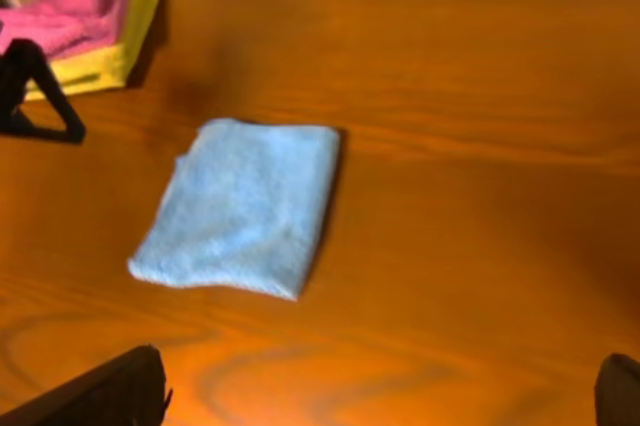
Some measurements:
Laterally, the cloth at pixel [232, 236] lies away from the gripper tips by 5 inches left.
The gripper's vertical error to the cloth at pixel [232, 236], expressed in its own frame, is 4 inches down.
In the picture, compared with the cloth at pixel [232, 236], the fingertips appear lower.
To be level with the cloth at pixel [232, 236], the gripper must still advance 11 inches.
